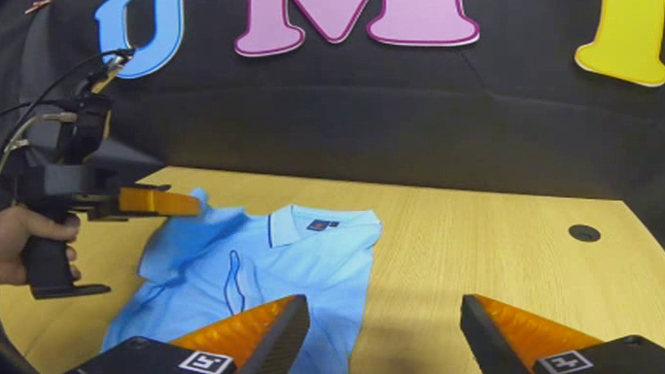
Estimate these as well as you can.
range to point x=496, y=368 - 7.7 centimetres
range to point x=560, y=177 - 42.9 centimetres
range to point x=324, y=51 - 40.9 centimetres
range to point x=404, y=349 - 23.1 centimetres
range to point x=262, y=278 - 34.6 centimetres
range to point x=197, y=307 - 29.4 centimetres
